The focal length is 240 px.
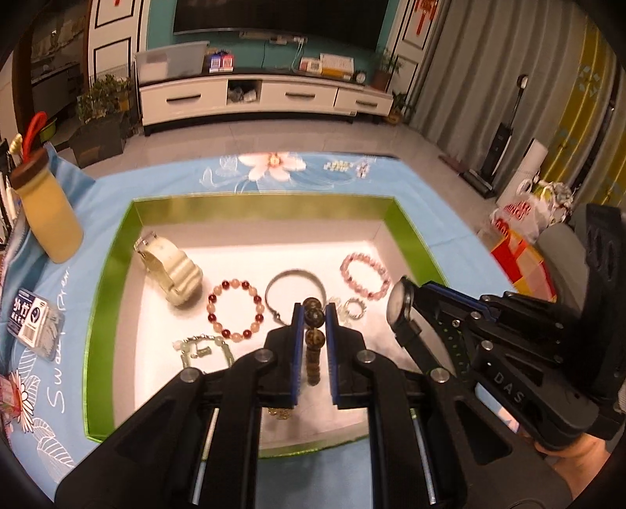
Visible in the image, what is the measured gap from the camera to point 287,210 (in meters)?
0.235

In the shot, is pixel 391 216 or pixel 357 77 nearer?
pixel 391 216

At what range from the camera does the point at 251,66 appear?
1.458 meters

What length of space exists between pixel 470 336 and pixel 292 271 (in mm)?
180

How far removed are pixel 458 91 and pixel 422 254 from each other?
2.489 m

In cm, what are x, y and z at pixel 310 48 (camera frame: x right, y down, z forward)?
(-1.8, -164.0, 147.5)

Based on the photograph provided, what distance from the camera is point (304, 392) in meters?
0.172

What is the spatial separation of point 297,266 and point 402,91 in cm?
266.4

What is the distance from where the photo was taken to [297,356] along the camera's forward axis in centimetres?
8.1

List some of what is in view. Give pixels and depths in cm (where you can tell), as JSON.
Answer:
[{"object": "pale green watch", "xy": [172, 270], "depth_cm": 16.3}, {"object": "silver bangle", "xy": [294, 290]}, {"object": "green box", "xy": [114, 274], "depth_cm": 14.2}, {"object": "yellow bottle", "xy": [51, 219]}, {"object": "black watch", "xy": [401, 309], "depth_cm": 13.6}, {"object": "brown bead bracelet", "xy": [313, 337]}]

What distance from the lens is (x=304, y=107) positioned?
163.2cm

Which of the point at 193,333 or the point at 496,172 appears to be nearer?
the point at 193,333

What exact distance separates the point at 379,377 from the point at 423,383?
0.059ft

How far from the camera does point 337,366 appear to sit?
76mm

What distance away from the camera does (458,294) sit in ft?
0.450

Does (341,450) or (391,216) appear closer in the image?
(341,450)

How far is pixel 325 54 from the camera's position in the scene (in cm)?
154.7

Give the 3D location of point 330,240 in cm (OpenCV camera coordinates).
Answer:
(2.1, -0.9, 28.3)
